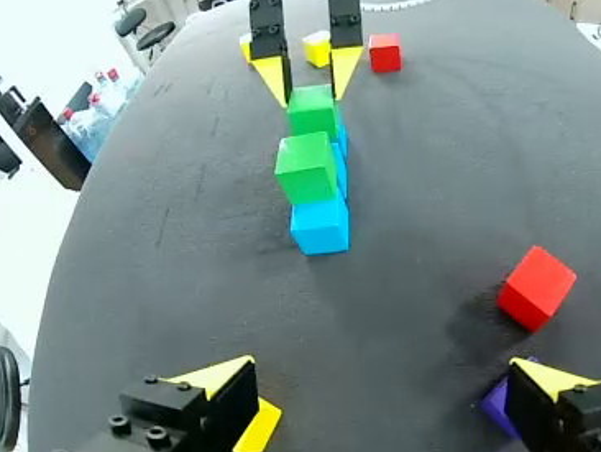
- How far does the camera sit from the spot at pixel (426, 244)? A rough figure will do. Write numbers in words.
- Twenty-one centimetres.
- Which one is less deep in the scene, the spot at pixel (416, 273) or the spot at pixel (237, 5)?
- The spot at pixel (416, 273).
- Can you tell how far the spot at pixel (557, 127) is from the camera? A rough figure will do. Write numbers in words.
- Twenty-two centimetres.
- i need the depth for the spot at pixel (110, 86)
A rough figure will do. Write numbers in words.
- One hundred sixty-five centimetres.
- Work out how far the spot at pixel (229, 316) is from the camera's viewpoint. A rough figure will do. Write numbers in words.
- Twenty-two centimetres.
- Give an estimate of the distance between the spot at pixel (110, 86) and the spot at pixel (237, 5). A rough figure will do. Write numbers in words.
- One hundred forty-three centimetres.
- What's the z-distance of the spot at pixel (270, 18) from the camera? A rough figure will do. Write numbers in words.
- Twenty centimetres.
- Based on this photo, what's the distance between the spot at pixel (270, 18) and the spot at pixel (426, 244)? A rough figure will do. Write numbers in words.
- Eighteen centimetres.
